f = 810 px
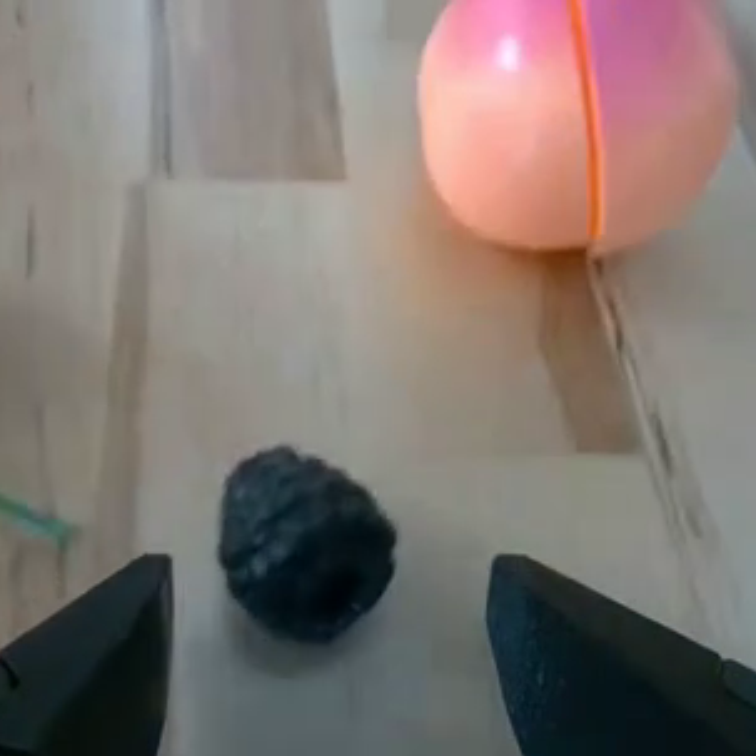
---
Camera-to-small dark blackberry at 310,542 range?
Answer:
Roughly 10.2 cm.
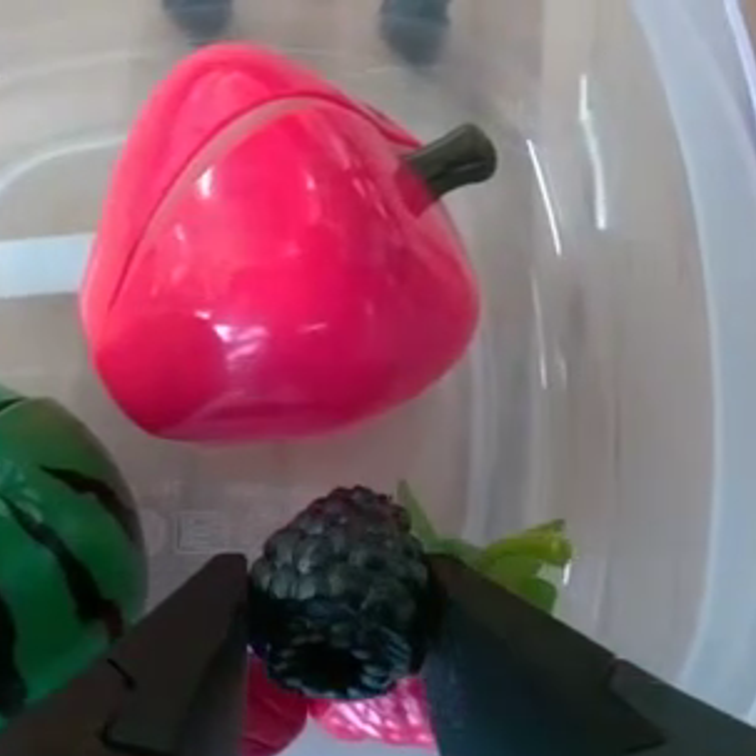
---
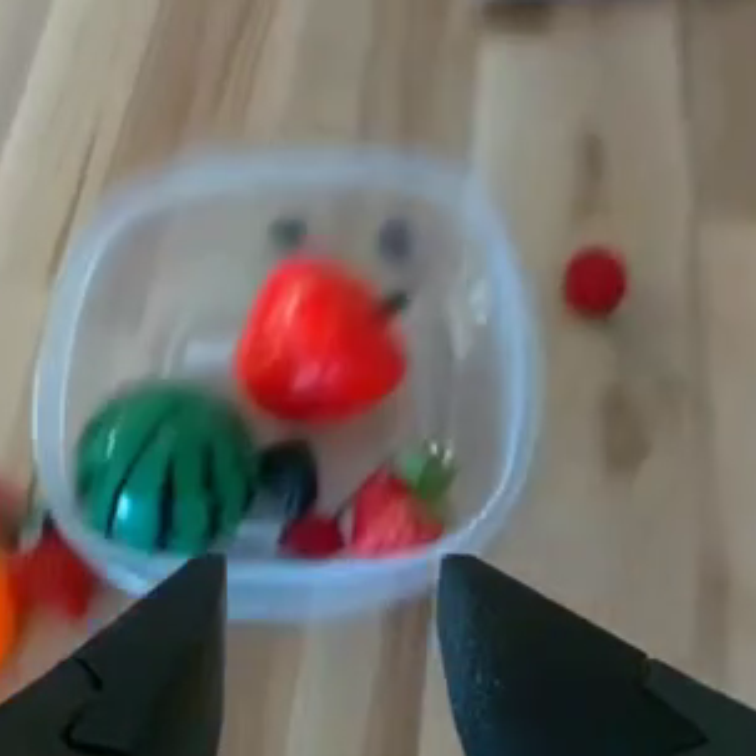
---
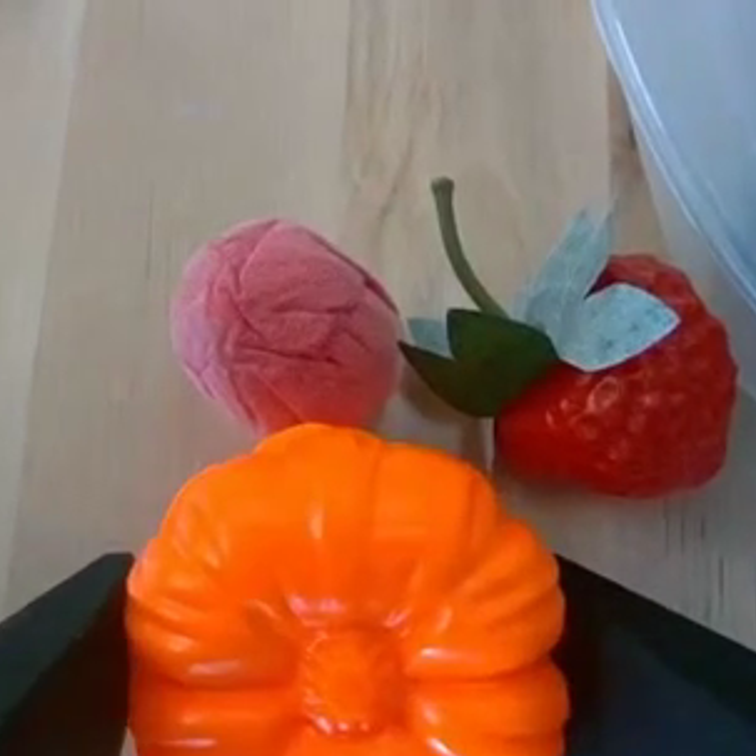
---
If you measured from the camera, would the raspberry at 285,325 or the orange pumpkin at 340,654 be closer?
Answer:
The orange pumpkin.
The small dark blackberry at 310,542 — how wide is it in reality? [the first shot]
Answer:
Roughly 2.6 cm.
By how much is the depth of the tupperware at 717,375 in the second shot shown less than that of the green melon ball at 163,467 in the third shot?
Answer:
9.5 cm.
